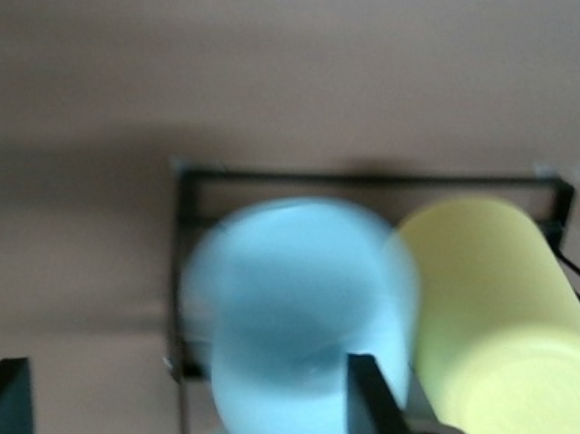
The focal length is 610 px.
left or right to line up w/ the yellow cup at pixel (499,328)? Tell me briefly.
From what I can see, right.
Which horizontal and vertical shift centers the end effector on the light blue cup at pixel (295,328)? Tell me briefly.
3.2 centimetres right and 0.0 centimetres up, then it's aligned.
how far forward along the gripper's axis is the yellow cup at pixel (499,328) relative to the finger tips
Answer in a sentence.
The yellow cup at pixel (499,328) is 3.7 centimetres ahead.
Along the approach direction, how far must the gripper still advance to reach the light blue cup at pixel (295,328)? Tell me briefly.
3.2 centimetres or so.
